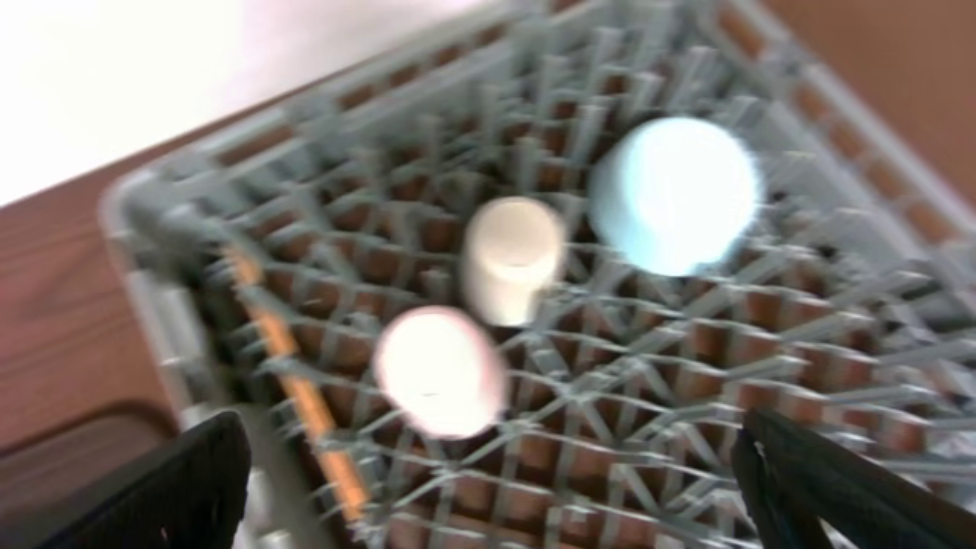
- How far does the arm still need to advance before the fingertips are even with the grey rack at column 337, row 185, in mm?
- around 340 mm
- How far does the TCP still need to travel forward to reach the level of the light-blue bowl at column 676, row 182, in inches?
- around 10.1 in
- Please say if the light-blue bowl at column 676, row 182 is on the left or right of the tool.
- right
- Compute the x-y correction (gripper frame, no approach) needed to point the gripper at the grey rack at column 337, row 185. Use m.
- 0.126 m to the left and 0.036 m down
